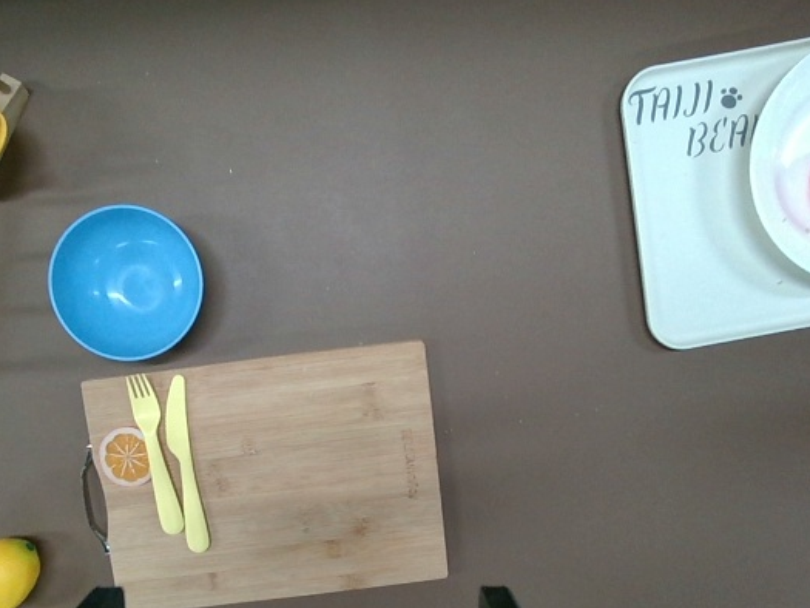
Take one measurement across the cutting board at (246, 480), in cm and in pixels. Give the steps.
True size: about 32.0 cm
Edge pixels: (106, 497), (435, 459)
Size in the image = sqrt((435 - 106)^2 + (497 - 459)^2) = 331 px
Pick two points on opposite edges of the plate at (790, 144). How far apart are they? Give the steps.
True size: about 17.0 cm
Edge pixels: (789, 70), (789, 258)
Size in the image = 258 - 70 = 188 px
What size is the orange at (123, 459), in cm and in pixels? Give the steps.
True size: about 5.5 cm
Edge pixels: (120, 428), (127, 484)
Size in the image = sqrt((127 - 120)^2 + (484 - 428)^2) = 56 px
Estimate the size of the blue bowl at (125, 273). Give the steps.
True size: about 13.6 cm
Edge pixels: (125, 206), (125, 360)
Size in the image = 360 - 206 = 154 px
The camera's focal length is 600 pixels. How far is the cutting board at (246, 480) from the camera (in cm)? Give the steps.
Depth = focal length * true size / size in the image = 600 * 32.0 / 331 = 58.0 cm
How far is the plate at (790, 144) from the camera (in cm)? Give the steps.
Depth = focal length * true size / size in the image = 600 * 17.0 / 188 = 54.3 cm
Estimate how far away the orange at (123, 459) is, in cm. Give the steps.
Depth = focal length * true size / size in the image = 600 * 5.5 / 56 = 58.9 cm
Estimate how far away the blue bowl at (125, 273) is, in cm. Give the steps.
Depth = focal length * true size / size in the image = 600 * 13.6 / 154 = 53.0 cm
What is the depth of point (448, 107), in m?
0.56
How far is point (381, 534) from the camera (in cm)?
58.3
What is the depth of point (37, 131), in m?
0.56
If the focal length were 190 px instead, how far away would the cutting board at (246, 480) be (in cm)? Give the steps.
Depth = focal length * true size / size in the image = 190 * 32.0 / 331 = 18.4 cm
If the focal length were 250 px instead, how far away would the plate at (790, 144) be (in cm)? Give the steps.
Depth = focal length * true size / size in the image = 250 * 17.0 / 188 = 22.6 cm
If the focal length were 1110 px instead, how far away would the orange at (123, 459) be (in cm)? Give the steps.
Depth = focal length * true size / size in the image = 1110 * 5.5 / 56 = 109.0 cm
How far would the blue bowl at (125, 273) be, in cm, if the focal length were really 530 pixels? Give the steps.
Depth = focal length * true size / size in the image = 530 * 13.6 / 154 = 46.8 cm
